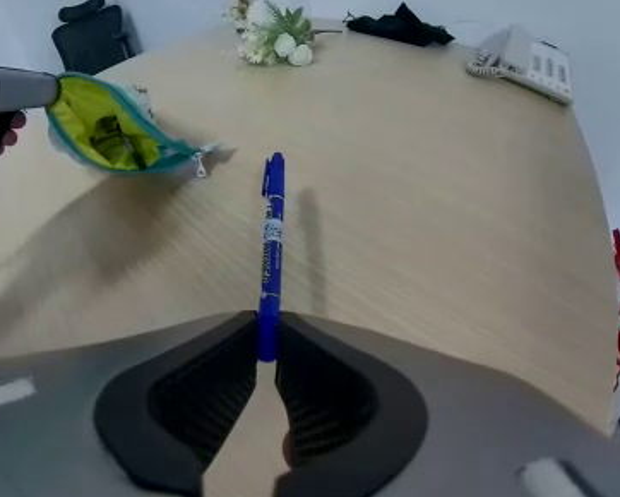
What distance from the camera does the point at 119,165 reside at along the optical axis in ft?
0.599

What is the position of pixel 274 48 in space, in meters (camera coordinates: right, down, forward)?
(-0.053, -0.344, 0.361)

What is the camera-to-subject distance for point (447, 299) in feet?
0.580

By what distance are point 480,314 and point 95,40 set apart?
7.458 feet

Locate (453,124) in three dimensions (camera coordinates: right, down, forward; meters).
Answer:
(0.190, -0.150, 0.292)

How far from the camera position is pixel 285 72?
1.221ft

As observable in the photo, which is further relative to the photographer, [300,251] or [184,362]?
[300,251]

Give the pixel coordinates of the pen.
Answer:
[271, 235]

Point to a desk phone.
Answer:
(521, 67)

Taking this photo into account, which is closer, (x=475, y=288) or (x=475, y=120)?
(x=475, y=288)

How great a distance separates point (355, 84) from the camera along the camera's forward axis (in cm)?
34.5

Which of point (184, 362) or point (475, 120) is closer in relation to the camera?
point (184, 362)

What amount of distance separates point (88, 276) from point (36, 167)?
0.267m

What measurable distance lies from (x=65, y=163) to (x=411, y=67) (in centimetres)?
59.5

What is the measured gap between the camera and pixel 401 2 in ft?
1.624

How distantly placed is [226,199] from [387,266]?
0.145 metres

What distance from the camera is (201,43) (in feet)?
1.682

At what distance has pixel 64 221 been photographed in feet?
0.652

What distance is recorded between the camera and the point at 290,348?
100 mm
